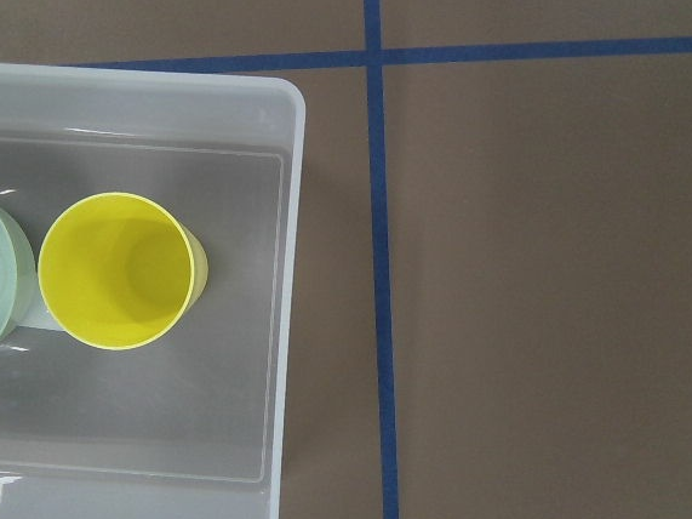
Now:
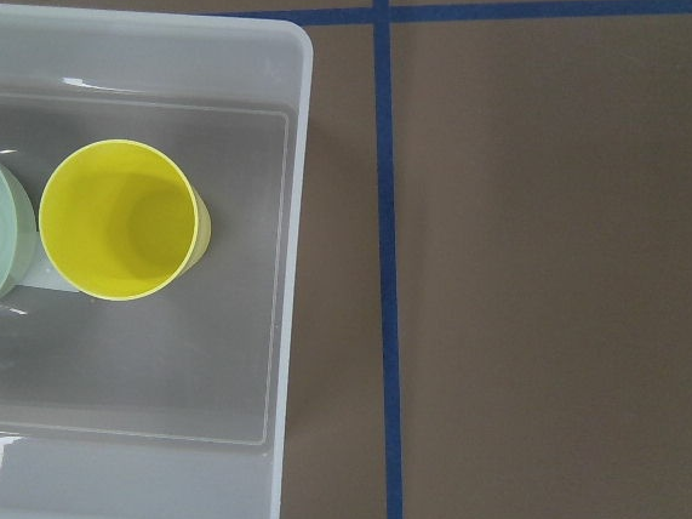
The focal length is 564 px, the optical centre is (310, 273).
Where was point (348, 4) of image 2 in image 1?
[341, 47]
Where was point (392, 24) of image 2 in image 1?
[384, 66]
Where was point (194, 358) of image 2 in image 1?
[193, 397]
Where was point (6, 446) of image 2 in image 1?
[6, 486]
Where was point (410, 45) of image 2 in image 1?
[402, 86]
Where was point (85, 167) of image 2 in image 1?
[83, 218]
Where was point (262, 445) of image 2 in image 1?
[260, 483]
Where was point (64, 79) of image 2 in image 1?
[62, 125]
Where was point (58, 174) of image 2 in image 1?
[57, 226]
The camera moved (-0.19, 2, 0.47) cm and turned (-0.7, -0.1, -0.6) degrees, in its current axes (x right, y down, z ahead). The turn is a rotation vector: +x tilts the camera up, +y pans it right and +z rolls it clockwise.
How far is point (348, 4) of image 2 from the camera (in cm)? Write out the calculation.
Same point in image 1: (341, 47)
Lens distortion: small
Without the rotation = (341, 47) rotated by (0.7, 0.1, 0.6) degrees = (345, 39)
Parallax in y = 39 − 4 = 35 px
Pixels from centre = 39 − 273 = -234 px
Depth = (focal length × move down − pixels from centre × move ahead) ÷ parallax = (564 × 2 − (-234) × 0.47) ÷ 35 = (1128 − (-109.98)) ÷ 35 = 1237.98 ÷ 35 = 35.4 cm
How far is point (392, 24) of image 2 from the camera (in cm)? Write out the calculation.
Same point in image 1: (384, 66)
Lens distortion: small
Without the rotation = (384, 66) rotated by (0.7, 0.1, 0.6) degrees = (388, 59)
Parallax in y = 59 − 24 = 35 px
Pixels from centre = 59 − 273 = -214 px
Depth = (focal length × move down − pixels from centre × move ahead) ÷ parallax = (564 × 2 − (-214) × 0.47) ÷ 35 = (1128 − (-100.58)) ÷ 35 = 1228.58 ÷ 35 = 35.1 cm
